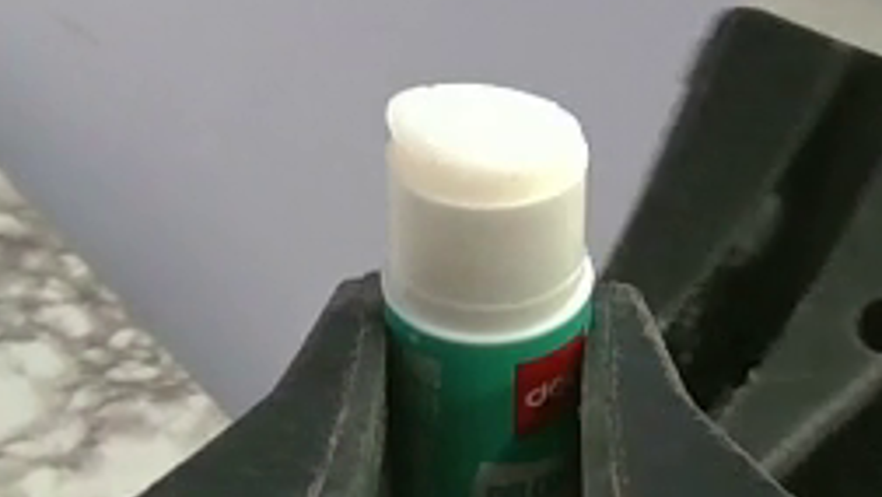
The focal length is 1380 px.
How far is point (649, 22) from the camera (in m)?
0.71
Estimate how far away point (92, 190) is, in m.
0.79
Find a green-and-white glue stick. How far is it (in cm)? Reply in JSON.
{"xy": [488, 281], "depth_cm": 12.0}
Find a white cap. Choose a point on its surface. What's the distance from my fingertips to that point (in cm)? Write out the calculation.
Where the fingertips would meet: at (502, 317), depth ≈ 14.9 cm
White cap: at (488, 159), depth ≈ 11.7 cm
Forward = object depth − fingertip depth = 11.7 − 14.9 = -3.2 cm
Right of the fingertips ≈ 0.0 cm
Down from the fingertips ≈ -1.7 cm
Straight-line distance = √(forward² + right² + down²) = √((-3.2)² + 0.0² + (-1.7)²) = 3.6 cm
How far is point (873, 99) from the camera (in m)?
0.22
